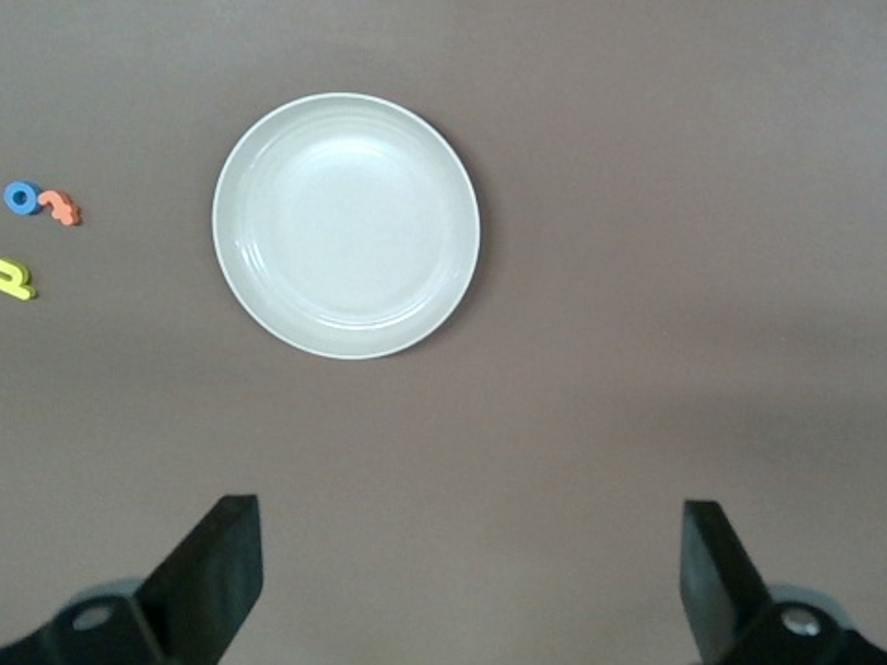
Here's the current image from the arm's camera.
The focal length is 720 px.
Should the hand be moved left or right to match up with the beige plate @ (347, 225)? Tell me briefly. Left, judging by the image.
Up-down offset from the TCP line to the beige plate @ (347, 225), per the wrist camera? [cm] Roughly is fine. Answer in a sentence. Jog 4 centimetres up.
